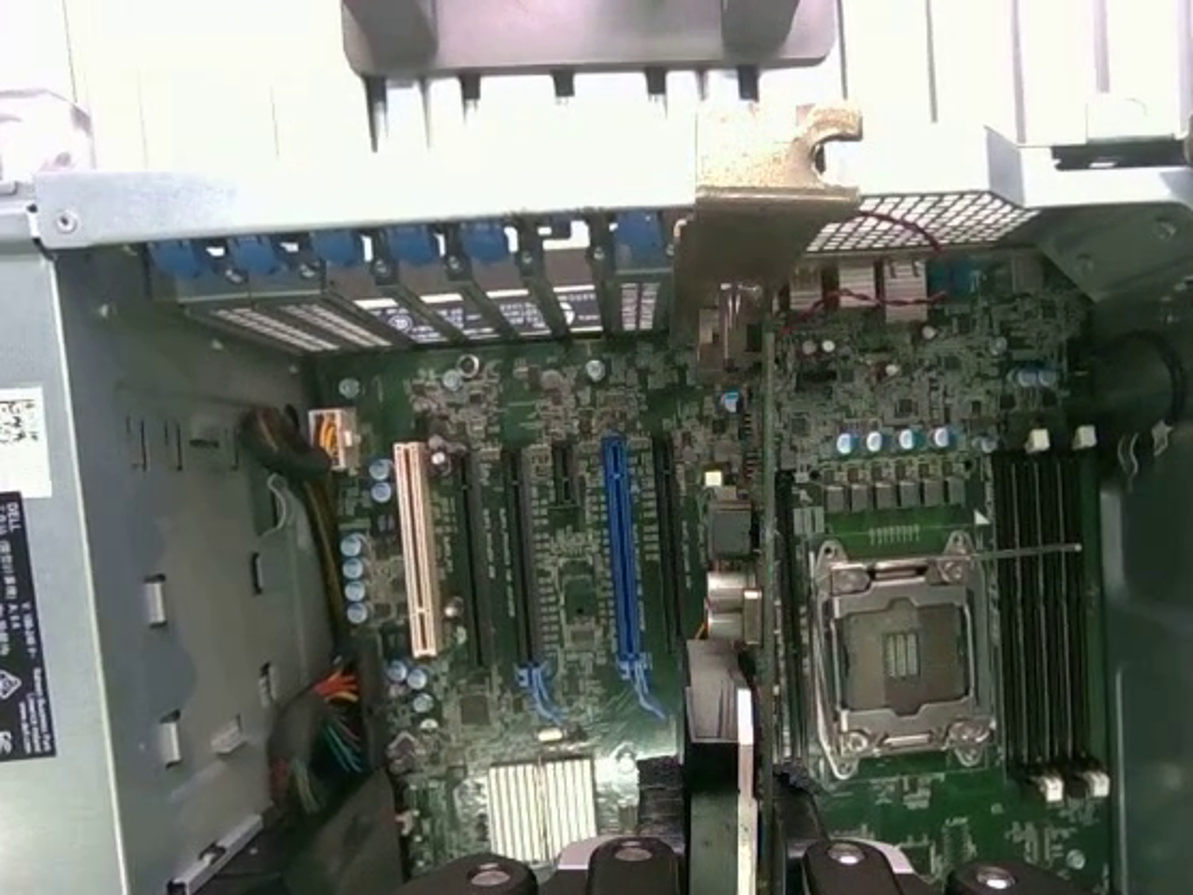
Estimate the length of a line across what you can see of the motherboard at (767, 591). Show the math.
Physical size ≈ 31.4 cm
Edges: (349, 612), (1094, 576)
Apparent size = √((1094 − 349)² + (612 − 576)²) = 746 px
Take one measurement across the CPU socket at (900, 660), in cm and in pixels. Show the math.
Physical size ≈ 8.3 cm
Edges: (894, 559), (906, 752)
Apparent size = √((906 − 894)² + (752 − 559)²) = 193 px
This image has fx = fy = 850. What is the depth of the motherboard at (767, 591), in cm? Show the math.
Depth = focal length × physical size / apparent size = 850 × 31.4 / 746 = 35.8 cm
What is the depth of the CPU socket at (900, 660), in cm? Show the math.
Depth = focal length × physical size / apparent size = 850 × 8.3 / 193 = 36.6 cm
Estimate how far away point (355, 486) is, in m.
0.343
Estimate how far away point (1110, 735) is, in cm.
36.7
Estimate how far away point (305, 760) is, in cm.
28.4
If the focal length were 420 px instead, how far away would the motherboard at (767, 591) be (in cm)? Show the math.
Depth = focal length × physical size / apparent size = 420 × 31.4 / 746 = 17.7 cm
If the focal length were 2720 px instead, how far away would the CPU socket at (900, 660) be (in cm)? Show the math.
Depth = focal length × physical size / apparent size = 2720 × 8.3 / 193 = 117.0 cm
